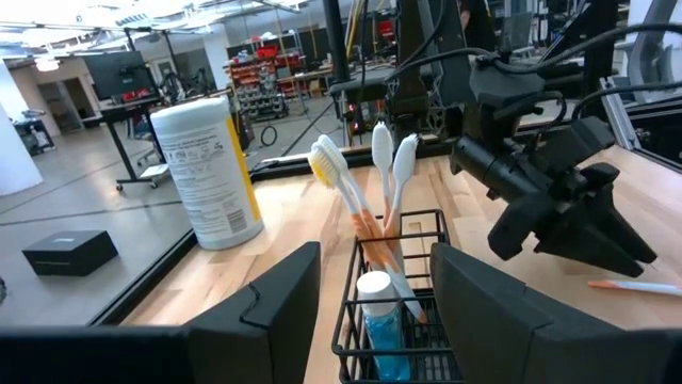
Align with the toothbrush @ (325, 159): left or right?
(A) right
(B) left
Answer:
B
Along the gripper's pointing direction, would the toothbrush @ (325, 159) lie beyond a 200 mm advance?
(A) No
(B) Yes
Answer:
A
